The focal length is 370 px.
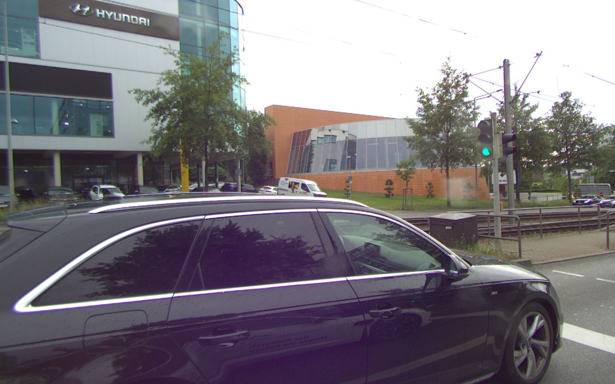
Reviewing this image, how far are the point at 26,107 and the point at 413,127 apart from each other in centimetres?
3331

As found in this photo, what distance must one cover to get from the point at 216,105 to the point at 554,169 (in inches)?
1771

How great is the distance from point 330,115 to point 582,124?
127ft

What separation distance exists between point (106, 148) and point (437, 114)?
106ft

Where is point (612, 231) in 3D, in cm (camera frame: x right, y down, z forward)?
(986, 123, 1209)

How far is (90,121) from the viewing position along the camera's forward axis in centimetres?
3007

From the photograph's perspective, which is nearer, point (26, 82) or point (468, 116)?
point (26, 82)

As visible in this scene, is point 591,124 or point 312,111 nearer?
point 591,124

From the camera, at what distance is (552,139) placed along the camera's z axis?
1839 inches

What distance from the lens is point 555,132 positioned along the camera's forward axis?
4619 cm

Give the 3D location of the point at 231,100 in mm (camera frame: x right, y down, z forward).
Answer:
(-4974, -5752, 24383)

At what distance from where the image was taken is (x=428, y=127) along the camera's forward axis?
35.7m

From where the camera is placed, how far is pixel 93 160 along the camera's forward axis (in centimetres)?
4604

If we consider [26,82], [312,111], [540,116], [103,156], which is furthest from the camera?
[312,111]

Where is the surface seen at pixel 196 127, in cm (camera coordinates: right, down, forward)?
(-668, -378, 2251)

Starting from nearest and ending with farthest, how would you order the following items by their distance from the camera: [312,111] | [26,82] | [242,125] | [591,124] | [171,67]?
[171,67] < [242,125] < [26,82] < [591,124] < [312,111]

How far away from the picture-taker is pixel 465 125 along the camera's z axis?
118 feet

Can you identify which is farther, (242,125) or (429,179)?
(429,179)

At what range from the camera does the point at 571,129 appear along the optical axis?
1806 inches

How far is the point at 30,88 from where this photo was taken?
27846mm

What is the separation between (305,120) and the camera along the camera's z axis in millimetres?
66824

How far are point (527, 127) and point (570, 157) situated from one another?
28.2 feet

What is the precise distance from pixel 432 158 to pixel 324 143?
2992cm
